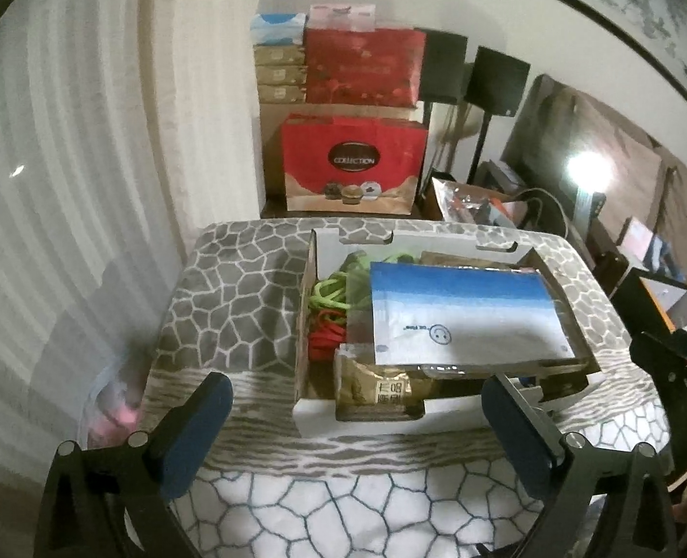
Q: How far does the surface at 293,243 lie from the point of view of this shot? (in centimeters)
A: Somewhere near 37.0 cm.
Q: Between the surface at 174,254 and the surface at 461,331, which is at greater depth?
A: Probably the surface at 174,254.
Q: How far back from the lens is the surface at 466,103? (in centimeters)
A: About 91.6 cm.
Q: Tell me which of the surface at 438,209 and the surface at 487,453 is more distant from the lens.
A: I think the surface at 438,209.
